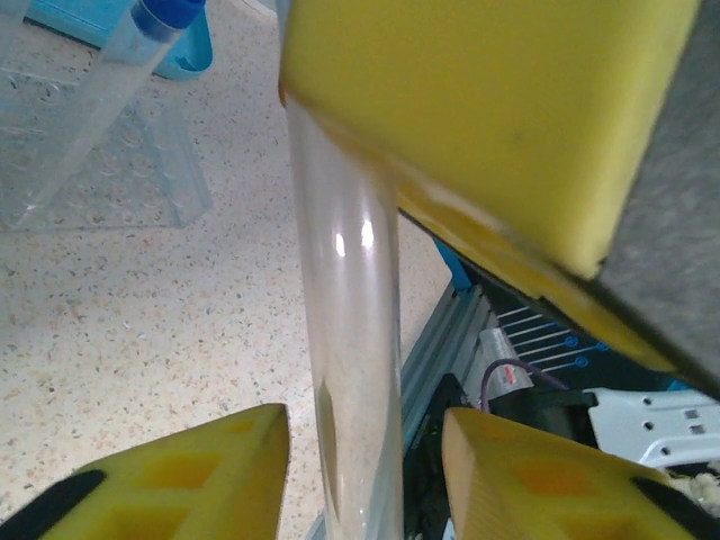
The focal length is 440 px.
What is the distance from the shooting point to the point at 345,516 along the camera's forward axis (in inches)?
2.92

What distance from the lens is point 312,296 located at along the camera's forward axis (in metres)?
0.064

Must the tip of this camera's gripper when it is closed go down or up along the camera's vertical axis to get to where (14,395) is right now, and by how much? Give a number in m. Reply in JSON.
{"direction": "down", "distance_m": 0.022}

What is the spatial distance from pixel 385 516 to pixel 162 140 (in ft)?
0.982

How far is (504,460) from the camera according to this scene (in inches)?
2.63

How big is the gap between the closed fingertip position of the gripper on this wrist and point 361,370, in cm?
3.4

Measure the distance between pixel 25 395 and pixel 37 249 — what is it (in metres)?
0.073

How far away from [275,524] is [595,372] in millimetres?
659

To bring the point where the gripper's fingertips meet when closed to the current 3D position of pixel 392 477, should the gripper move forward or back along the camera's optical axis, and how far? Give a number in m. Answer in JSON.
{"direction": "back", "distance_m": 0.019}

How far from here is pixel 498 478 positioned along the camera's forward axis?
0.062 meters

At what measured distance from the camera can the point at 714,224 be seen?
3.7 cm

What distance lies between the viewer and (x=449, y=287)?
0.593 meters

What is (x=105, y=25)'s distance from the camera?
0.962 ft

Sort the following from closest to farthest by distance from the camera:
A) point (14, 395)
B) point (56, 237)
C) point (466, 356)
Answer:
1. point (14, 395)
2. point (56, 237)
3. point (466, 356)

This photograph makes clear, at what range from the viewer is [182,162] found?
0.306 m

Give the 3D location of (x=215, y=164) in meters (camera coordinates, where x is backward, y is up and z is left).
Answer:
(-0.336, 0.080, 0.111)

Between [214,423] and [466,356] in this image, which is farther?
[466,356]

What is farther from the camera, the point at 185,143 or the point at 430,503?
the point at 430,503

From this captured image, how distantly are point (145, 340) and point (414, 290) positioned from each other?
1.060ft

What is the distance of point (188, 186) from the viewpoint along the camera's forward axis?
0.302 m

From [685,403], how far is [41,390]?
39.8 centimetres

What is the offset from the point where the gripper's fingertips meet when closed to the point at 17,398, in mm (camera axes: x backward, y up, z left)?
(-99, -23, 153)

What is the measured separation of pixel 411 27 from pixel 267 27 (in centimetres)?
49.6

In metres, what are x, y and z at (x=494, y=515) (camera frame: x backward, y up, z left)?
(-0.060, -0.034, -0.019)

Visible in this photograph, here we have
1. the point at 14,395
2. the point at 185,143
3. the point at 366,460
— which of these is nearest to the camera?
the point at 366,460

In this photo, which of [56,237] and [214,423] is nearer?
[214,423]

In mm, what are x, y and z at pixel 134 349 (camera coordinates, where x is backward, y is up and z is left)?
(-240, -44, 124)
